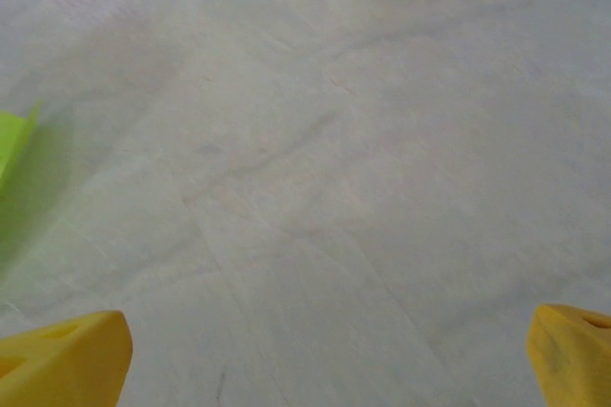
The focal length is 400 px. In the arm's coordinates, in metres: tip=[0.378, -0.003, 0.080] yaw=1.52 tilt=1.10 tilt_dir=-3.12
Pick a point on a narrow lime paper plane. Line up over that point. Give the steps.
Narrow lime paper plane: at (16, 130)
Spot straight below the gripper: (355, 384)
Gap right in the image ≈ -0.218 m
Gap up in the image ≈ 0.157 m
Image right, in the arm's axes = (cos(yaw), sin(yaw)) = (cos(1.52), sin(1.52)) = (0.051, 0.999)
Image up, in the arm's axes = (-sin(yaw), cos(yaw)) = (-0.999, 0.051)
Move = gap right × image right + gap up × image up = -0.218 × (0.051, 0.999) + 0.157 × (-0.999, 0.051) = (-0.168, -0.210) m
Goal = tip + move = (0.378, -0.003) + (-0.168, -0.210) = (0.210, -0.213) m
Distance to move = √((-0.168)² + (-0.210)²) = 0.269 m
Lined up before the move (within 0.02 m)? 0.269 ≥ 0.02, so no
